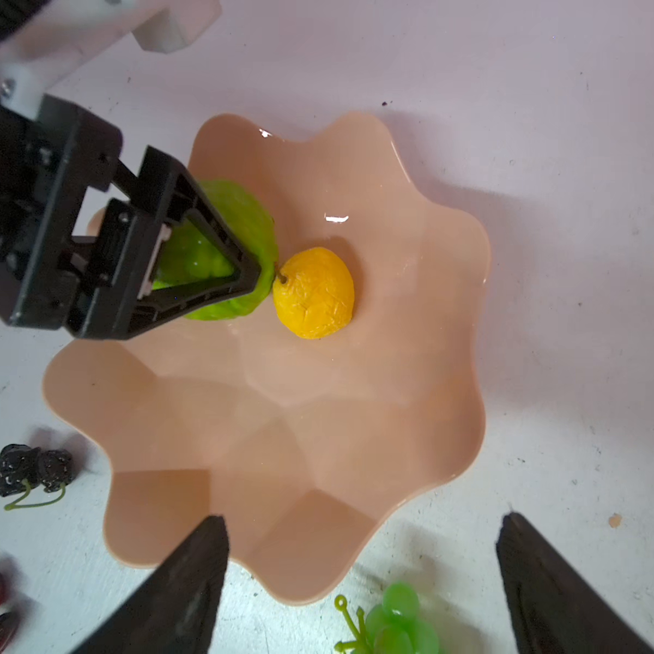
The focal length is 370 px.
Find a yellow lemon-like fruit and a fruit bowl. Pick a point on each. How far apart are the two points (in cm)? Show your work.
Yellow lemon-like fruit: pixel (313, 289), depth ~ 21.9 cm
Fruit bowl: pixel (291, 434), depth ~ 23.4 cm
Offset in the image plane ~ 8.7 cm
Depth offset = 23.4 - 21.9 = 1.5 cm
Total distance = sqrt(offset in the image plane**2 + depth offset**2) = sqrt(8.7**2 + 1.5**2) = 8.8 cm
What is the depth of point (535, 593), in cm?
7.8
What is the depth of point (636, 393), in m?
0.219
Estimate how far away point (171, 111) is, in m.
0.328
